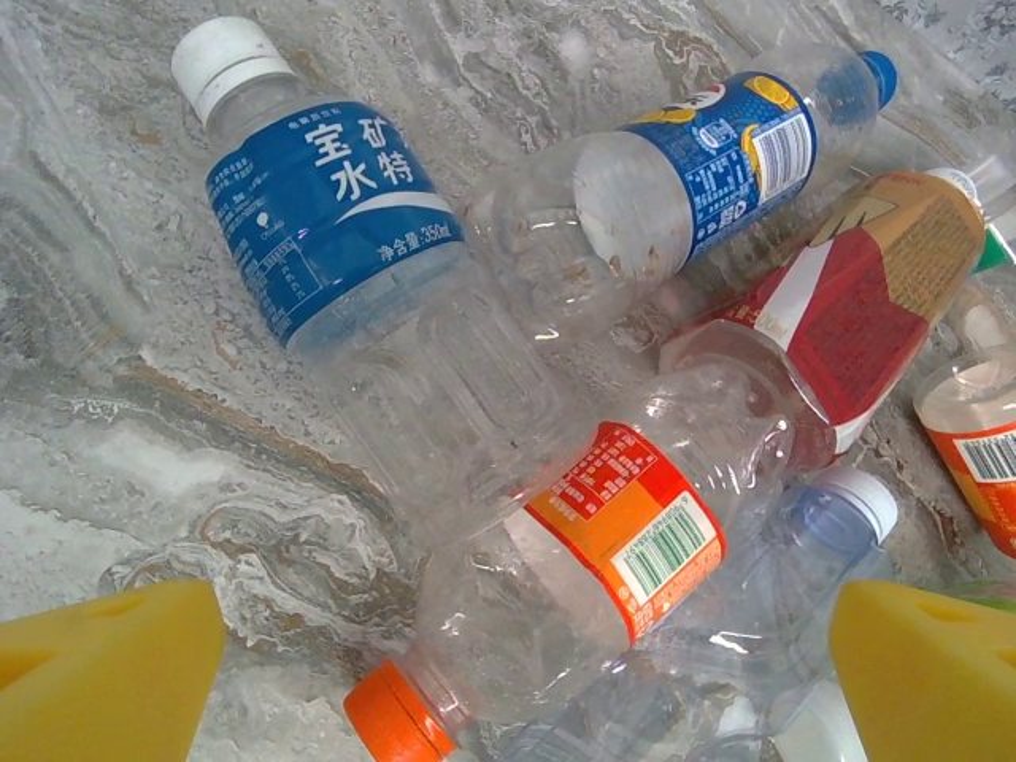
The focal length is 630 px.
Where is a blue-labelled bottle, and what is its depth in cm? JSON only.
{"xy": [357, 269], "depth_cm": 15.7}
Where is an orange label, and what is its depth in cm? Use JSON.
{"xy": [626, 511], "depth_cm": 17.7}
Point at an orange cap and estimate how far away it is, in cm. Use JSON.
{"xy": [397, 729], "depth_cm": 15.9}
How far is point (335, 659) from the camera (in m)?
0.19
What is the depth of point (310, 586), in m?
0.19
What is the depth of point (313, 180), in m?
0.16
